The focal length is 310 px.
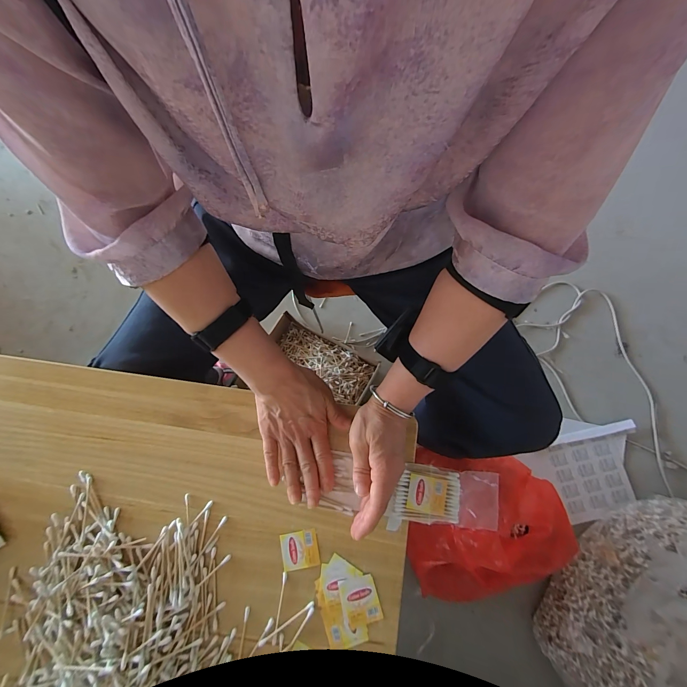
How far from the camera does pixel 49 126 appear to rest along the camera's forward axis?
0.636 ft

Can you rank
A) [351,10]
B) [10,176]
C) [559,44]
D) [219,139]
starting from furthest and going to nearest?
[10,176] → [219,139] → [559,44] → [351,10]

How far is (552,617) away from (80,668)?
907mm

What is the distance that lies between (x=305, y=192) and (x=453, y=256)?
151 mm

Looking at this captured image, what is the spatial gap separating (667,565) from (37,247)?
1763 mm

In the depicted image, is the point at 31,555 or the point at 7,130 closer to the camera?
the point at 7,130

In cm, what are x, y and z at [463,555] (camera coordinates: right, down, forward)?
(25.4, 45.0, 66.0)

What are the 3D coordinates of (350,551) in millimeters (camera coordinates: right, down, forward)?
(8, 247, 371)

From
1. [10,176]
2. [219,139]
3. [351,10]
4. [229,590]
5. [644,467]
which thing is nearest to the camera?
[351,10]

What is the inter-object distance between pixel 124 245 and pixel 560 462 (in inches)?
41.71

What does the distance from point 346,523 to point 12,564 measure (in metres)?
0.408

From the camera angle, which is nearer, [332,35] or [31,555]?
[332,35]

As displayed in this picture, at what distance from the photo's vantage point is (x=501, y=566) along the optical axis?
629 mm

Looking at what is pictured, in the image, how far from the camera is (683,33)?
14.2 centimetres

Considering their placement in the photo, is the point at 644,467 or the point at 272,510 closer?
the point at 272,510

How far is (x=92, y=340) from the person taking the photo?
0.937 metres

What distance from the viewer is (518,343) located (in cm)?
45.1

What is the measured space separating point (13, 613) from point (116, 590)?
0.137m

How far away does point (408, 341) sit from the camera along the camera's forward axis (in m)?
0.346

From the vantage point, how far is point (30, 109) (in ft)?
0.607

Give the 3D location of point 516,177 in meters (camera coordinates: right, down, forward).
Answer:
(0.116, -0.111, 0.209)

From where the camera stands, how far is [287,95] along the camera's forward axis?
0.160 metres

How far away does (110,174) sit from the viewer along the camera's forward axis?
0.232m
